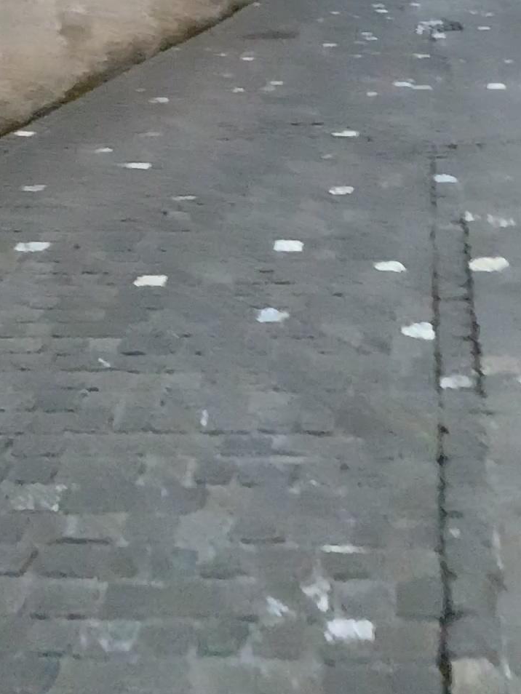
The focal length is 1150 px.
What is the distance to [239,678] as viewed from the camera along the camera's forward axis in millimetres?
1848

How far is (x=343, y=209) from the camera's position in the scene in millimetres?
4097

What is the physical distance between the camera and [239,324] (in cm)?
319

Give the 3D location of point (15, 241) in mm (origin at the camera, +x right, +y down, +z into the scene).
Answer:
(-840, -360, 3959)

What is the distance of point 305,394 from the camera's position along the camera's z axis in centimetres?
278

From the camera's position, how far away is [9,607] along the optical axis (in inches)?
80.8

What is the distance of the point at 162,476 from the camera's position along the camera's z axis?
8.01 feet

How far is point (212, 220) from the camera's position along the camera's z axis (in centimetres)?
406

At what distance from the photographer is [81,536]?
2.24 m

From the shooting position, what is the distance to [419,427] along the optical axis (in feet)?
8.51
